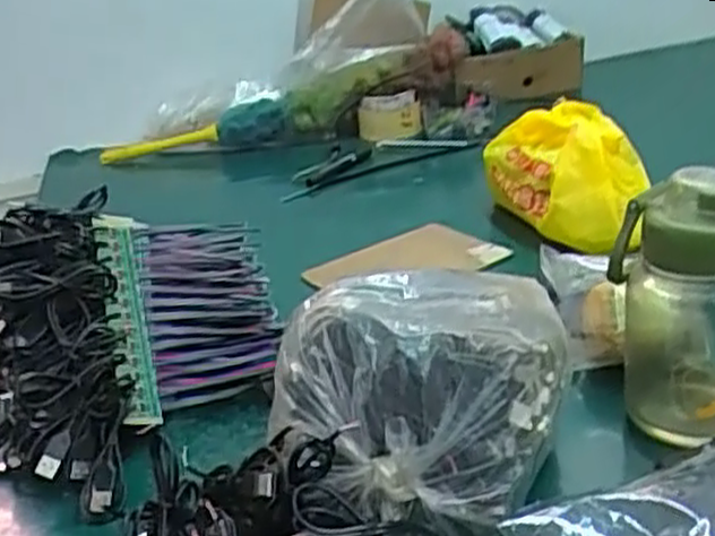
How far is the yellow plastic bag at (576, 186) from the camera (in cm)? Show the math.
Opposite edges: (487, 143), (617, 236)
Physical size ≈ 16.1 cm
Apparent size = √((617 - 487)² + (236 - 143)²) = 160 px
Focal length ≈ 870 px
Distance from the camera = focal length × physical size / apparent size = 870 × 16.1 / 160 = 87.5 cm
